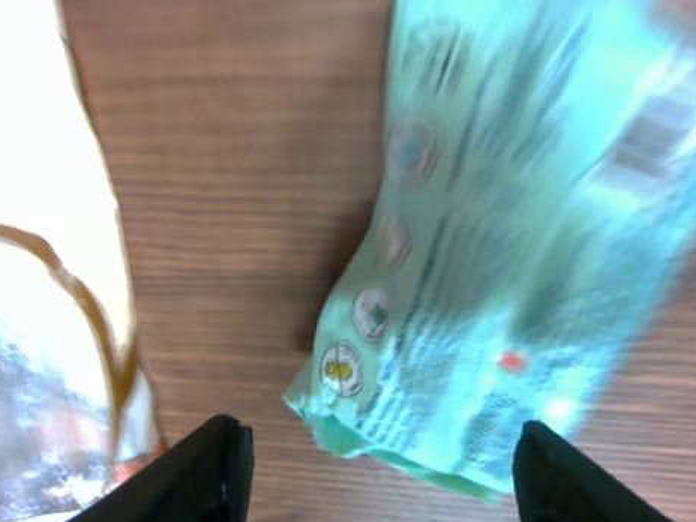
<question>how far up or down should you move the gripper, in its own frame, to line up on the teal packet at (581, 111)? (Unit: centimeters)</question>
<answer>up 5.8 centimeters</answer>
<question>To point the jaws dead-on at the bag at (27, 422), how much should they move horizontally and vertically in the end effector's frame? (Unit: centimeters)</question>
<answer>left 11.1 centimeters, down 3.9 centimeters</answer>
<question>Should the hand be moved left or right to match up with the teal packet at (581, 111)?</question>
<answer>right</answer>
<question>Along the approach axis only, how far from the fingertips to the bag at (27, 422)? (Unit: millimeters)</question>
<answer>approximately 46 millimeters</answer>
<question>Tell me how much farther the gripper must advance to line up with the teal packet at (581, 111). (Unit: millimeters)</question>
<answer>approximately 31 millimeters</answer>
